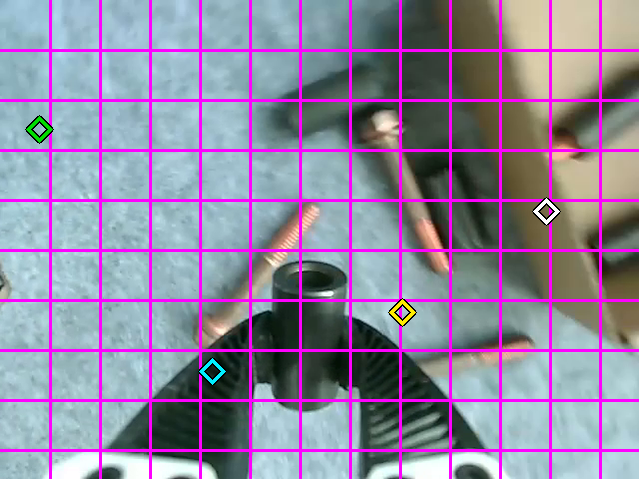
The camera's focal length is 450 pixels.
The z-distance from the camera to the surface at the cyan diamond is 9.6 cm.
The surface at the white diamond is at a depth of 16.3 cm.
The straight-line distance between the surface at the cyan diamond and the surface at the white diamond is 12.8 cm.
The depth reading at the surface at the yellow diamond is 20.4 cm.
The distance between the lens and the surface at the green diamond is 17.5 cm.
